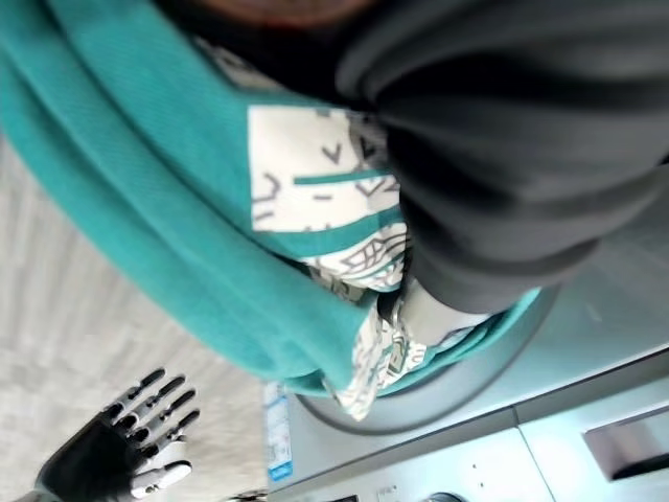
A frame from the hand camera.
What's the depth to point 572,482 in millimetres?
229
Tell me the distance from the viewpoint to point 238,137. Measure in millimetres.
56
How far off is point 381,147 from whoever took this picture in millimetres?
97
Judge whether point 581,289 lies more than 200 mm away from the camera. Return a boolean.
true
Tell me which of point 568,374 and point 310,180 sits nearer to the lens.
point 310,180
